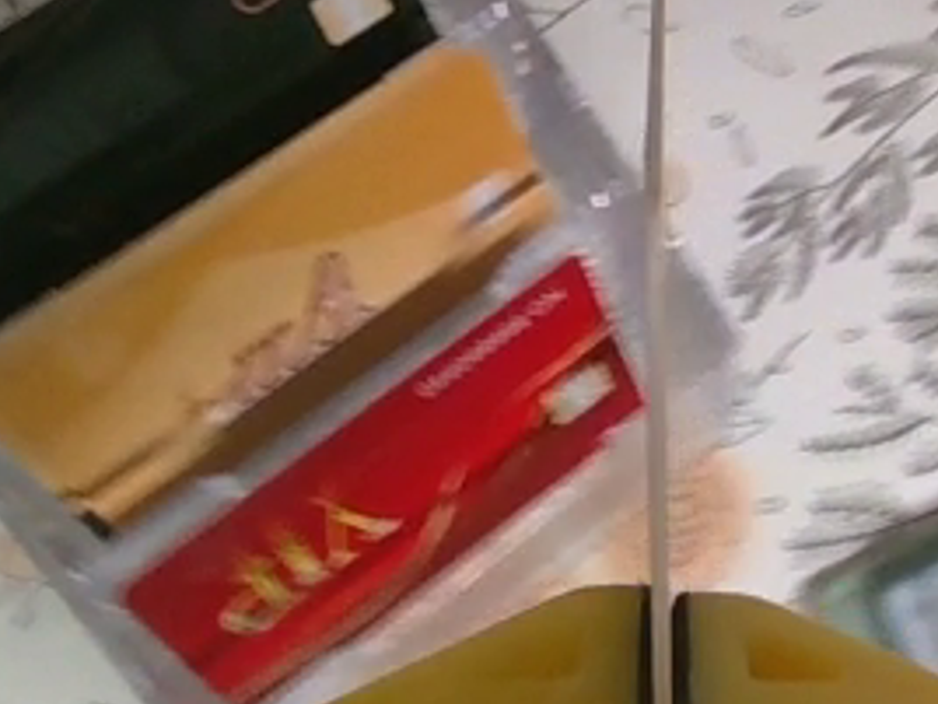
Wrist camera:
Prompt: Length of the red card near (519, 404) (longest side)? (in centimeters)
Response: 8 centimeters

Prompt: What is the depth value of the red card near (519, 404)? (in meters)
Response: 0.23 meters

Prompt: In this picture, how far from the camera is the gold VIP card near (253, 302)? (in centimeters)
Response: 20 centimeters

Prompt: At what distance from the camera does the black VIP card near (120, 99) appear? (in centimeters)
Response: 19 centimeters

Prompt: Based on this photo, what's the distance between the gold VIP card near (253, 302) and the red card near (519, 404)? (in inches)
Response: 2 inches

